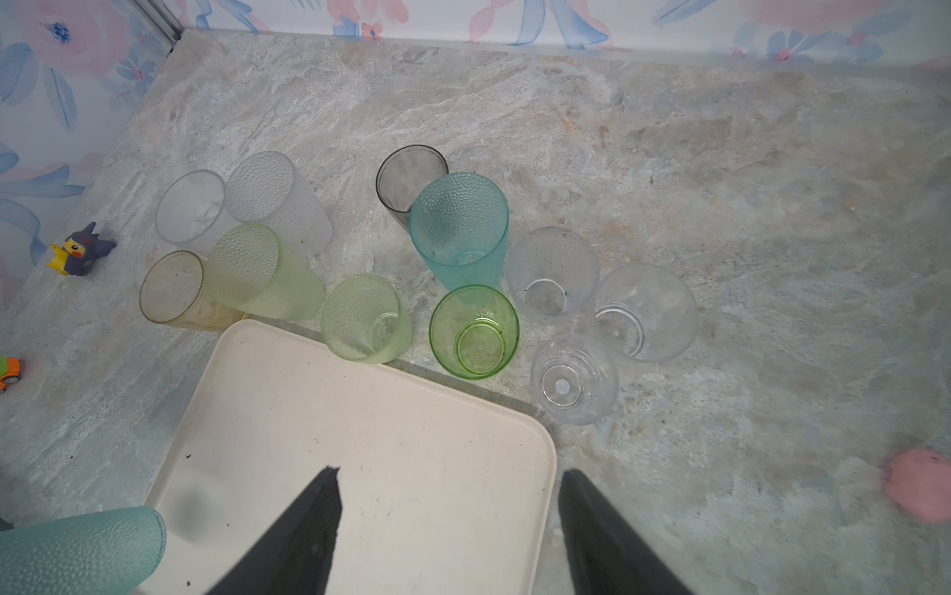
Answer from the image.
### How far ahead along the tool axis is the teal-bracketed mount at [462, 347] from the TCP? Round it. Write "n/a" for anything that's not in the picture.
n/a

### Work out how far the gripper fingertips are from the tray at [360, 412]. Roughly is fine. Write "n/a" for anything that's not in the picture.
271 mm

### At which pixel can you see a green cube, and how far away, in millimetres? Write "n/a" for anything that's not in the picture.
n/a

